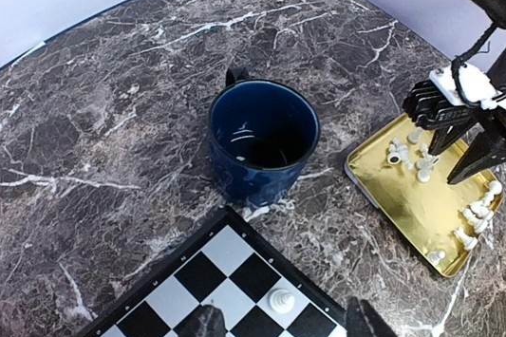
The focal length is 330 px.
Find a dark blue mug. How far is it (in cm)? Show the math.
Location: (264, 128)
Opposite edges: (228, 199), (283, 85)
Apparent size = √((283 − 228)² + (199 − 85)²) = 127 px
True size ≈ 11.1 cm
Distance = focal length × true size ÷ apparent size = 330 × 11.1 ÷ 127 = 28.8 cm
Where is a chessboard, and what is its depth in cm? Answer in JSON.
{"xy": [226, 269], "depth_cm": 25.1}
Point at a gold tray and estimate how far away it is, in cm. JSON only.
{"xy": [424, 210], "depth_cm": 33.3}
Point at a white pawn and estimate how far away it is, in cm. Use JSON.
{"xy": [281, 299], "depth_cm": 24.1}
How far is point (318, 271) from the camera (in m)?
0.280
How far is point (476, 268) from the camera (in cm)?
30.7
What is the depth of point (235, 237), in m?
0.267
